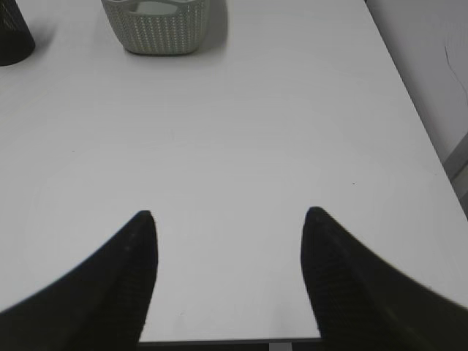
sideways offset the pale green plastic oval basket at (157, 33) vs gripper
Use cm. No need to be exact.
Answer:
left: 9
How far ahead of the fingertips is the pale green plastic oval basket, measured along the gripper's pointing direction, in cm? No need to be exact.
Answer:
43
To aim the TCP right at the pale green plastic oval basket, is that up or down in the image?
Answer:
up
